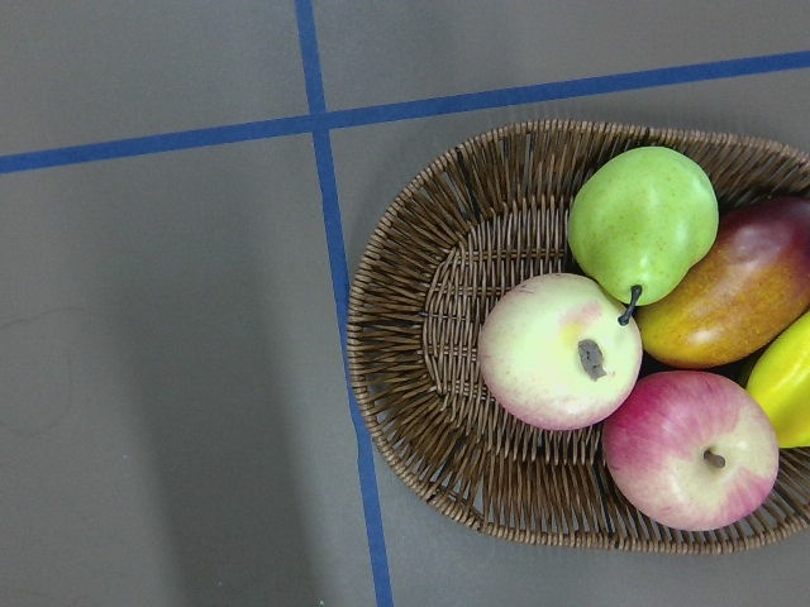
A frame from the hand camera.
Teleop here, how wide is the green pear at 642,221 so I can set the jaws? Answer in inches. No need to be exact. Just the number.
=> 3
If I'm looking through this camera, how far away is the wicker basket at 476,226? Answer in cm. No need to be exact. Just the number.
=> 35
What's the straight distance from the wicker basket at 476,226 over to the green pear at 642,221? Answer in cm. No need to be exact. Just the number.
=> 10
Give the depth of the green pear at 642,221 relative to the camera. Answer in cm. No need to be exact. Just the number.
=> 28
